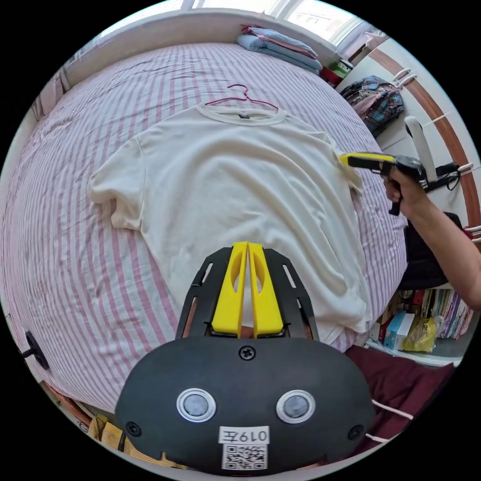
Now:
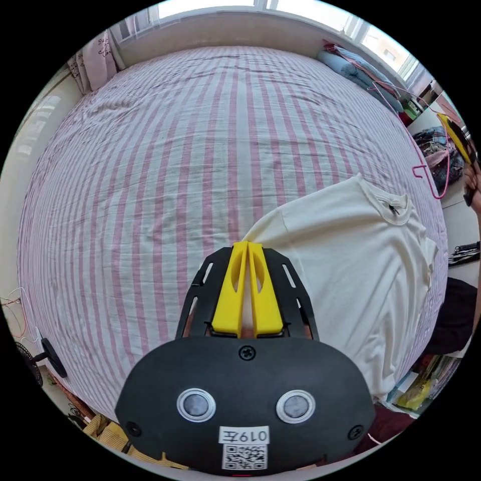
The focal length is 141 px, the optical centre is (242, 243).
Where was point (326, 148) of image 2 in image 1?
[185, 100]
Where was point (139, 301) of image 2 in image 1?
[68, 217]
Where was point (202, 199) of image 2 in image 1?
[103, 151]
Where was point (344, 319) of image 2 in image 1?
[194, 189]
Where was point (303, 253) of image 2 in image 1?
[151, 154]
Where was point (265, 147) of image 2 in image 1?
[140, 115]
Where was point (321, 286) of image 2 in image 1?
[164, 168]
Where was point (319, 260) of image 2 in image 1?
[162, 154]
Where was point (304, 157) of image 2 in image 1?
[164, 110]
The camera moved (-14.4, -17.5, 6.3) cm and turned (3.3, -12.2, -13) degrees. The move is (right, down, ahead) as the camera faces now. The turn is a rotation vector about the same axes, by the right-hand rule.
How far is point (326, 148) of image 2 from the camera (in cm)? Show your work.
In image 1: (185, 100)
Lens distortion: too large to triangulate
Depth by eye ≈ 17.3 cm
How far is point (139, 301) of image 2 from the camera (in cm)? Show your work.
In image 1: (68, 217)
Lens distortion: too large to triangulate
Depth by eye ≈ 13.4 cm
